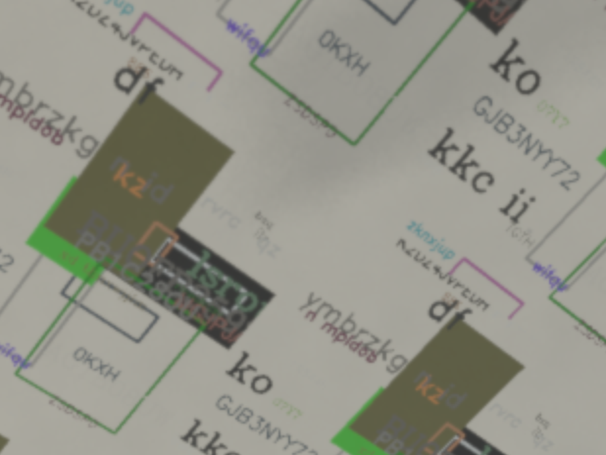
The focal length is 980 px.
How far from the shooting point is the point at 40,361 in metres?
0.16

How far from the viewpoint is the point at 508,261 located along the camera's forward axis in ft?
0.55

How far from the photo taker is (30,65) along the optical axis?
0.475ft

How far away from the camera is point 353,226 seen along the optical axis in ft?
0.53

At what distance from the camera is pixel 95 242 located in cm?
15.5
